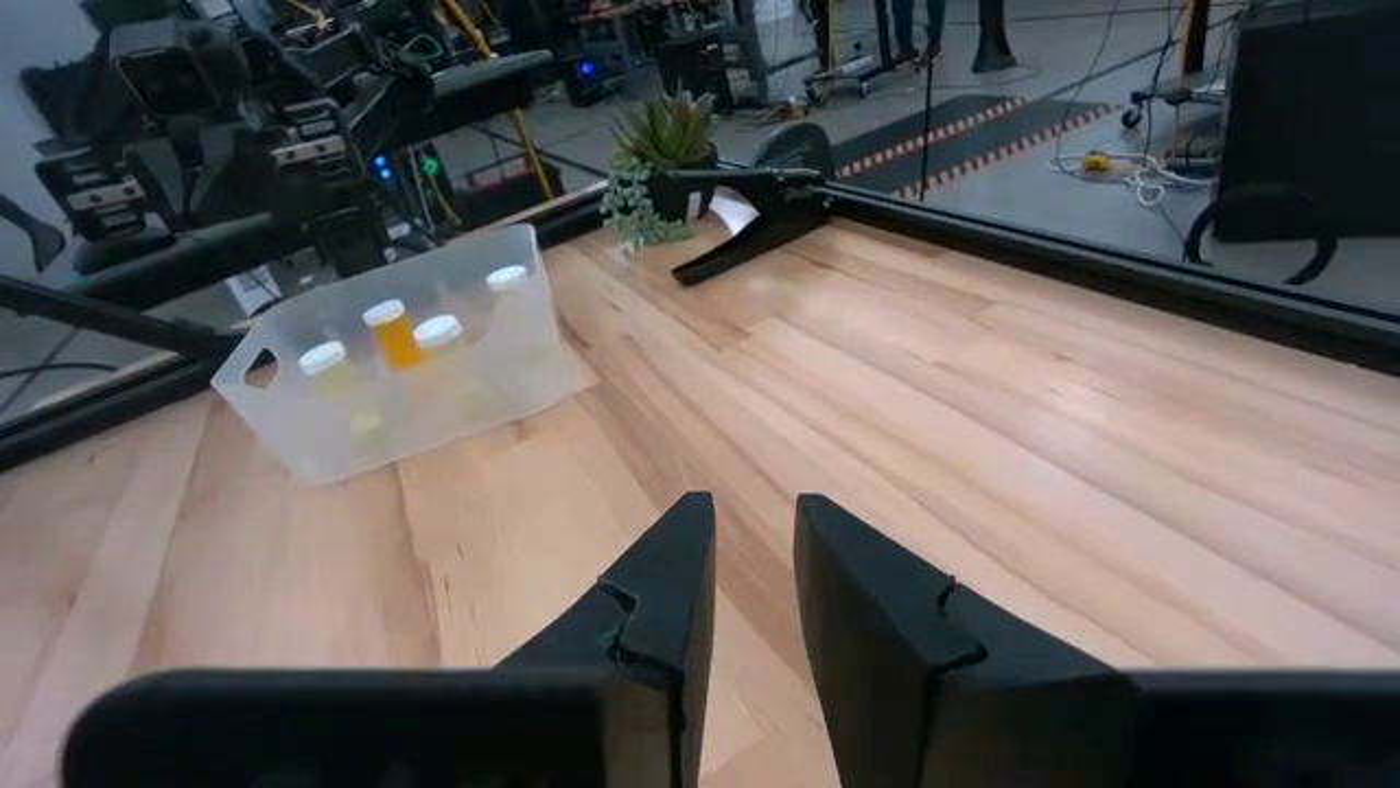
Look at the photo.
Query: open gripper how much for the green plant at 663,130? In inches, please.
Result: 3.5in
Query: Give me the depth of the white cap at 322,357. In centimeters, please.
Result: 42.1cm
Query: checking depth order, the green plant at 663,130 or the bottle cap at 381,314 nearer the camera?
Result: the bottle cap
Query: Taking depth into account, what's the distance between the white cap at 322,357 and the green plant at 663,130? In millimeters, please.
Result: 357mm
